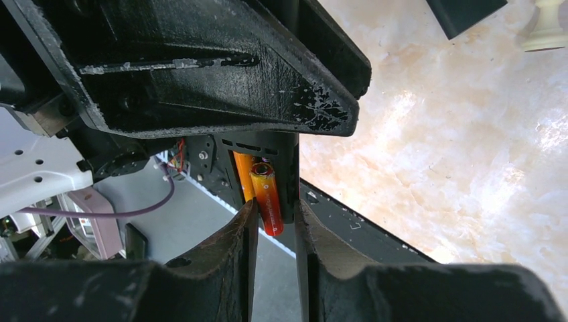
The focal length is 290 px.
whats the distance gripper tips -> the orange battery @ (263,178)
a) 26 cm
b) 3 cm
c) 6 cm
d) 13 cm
b
